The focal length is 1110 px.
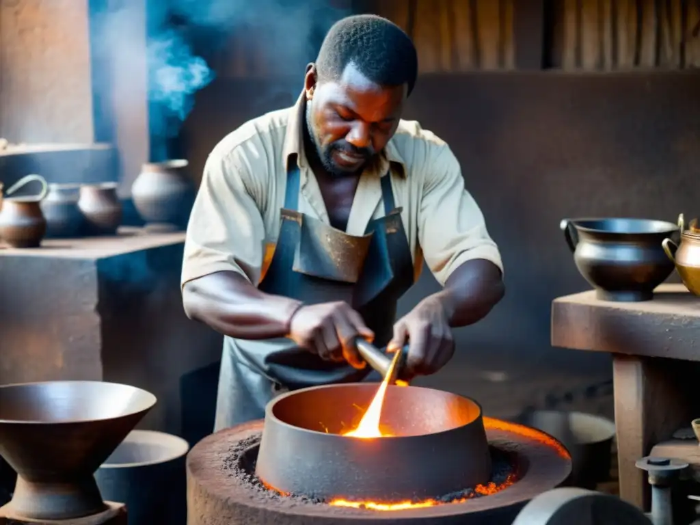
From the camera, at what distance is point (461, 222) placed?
361 cm

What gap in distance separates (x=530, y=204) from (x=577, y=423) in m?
1.91

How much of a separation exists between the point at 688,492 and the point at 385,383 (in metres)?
1.52

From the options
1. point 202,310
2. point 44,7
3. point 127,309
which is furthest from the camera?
point 44,7

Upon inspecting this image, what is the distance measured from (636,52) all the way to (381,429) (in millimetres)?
4272

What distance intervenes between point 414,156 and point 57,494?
1578mm

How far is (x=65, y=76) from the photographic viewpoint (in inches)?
258

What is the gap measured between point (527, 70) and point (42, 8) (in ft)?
9.67

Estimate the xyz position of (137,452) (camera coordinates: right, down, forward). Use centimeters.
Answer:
(-97, 87, 510)

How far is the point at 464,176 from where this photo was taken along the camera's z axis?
733 cm

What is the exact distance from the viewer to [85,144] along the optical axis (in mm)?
6605

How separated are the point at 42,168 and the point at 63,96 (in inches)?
22.7

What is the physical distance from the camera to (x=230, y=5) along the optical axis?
709 cm

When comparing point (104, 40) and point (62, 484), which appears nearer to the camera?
point (62, 484)

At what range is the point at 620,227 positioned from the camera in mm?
4363

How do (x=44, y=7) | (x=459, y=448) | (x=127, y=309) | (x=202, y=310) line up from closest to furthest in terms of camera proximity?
(x=459, y=448)
(x=202, y=310)
(x=127, y=309)
(x=44, y=7)

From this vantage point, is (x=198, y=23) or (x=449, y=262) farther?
(x=198, y=23)

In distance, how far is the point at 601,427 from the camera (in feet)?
18.4

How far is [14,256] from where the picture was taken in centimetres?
543

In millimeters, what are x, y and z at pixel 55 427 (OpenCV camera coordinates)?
(-881, 493, 3328)

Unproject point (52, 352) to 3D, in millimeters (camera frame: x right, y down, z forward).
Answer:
(-1456, 440, 5453)

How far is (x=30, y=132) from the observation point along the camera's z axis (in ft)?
22.1

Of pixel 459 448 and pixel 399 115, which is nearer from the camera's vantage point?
pixel 459 448
